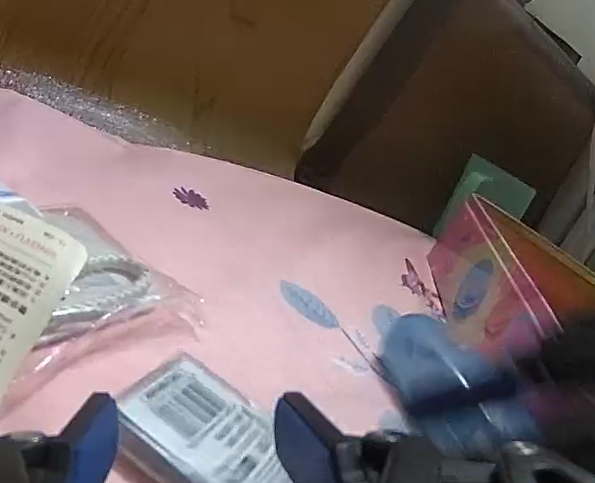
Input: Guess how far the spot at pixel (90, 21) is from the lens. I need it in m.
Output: 0.408 meters
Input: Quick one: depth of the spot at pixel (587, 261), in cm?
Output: 74.7 centimeters
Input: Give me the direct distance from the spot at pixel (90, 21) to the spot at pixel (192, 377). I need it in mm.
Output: 310 millimeters
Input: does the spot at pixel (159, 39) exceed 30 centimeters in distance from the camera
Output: yes
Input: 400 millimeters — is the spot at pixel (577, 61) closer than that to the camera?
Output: no
